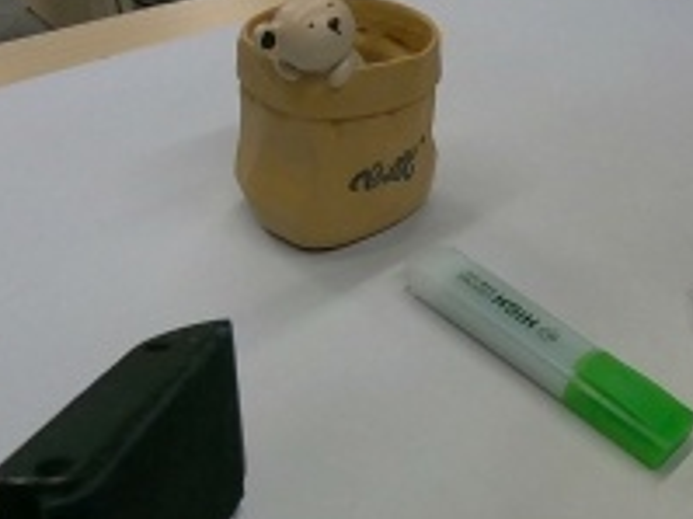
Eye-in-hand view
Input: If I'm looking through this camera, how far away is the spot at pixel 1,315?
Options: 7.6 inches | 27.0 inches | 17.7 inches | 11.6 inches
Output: 11.6 inches
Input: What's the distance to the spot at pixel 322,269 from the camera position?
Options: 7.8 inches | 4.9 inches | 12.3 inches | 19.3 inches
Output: 12.3 inches
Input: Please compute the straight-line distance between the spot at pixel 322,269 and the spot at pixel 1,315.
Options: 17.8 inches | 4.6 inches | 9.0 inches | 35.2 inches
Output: 4.6 inches
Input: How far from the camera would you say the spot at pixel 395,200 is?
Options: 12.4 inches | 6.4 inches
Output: 12.4 inches
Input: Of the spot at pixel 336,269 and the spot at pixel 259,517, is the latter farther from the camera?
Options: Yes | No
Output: No
